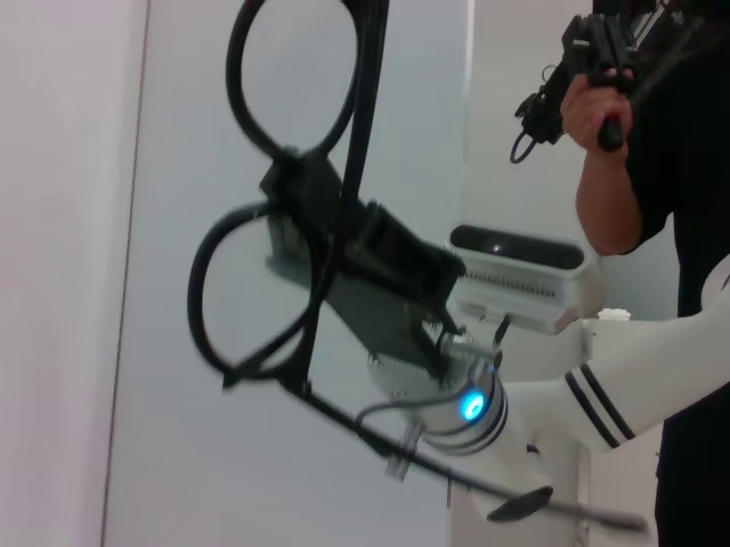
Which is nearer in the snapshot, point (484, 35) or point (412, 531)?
point (412, 531)

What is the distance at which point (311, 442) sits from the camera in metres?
0.777

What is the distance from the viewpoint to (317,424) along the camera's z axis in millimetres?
777

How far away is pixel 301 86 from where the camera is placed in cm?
80.5

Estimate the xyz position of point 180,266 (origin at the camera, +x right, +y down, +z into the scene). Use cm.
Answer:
(-20.8, -1.4, 81.6)

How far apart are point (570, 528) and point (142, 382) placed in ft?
4.088

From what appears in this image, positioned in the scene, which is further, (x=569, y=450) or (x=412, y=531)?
(x=569, y=450)

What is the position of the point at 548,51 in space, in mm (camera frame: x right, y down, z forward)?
(480, -572, 1769)

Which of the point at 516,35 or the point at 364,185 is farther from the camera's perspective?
the point at 516,35

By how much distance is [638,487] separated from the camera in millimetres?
1580

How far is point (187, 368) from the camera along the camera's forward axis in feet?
2.648

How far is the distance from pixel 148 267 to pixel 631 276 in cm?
231.8

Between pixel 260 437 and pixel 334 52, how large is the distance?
448mm

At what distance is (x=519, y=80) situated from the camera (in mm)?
1759

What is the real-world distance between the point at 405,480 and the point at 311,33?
51.7cm

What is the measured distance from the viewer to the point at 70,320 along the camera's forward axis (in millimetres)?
719

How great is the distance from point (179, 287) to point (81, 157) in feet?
0.591

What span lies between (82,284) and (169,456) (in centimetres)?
22.2

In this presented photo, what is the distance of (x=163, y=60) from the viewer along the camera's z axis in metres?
0.838

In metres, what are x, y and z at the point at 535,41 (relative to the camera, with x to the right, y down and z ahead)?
(0.448, -0.598, 1.770)

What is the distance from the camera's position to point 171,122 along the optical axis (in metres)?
0.830
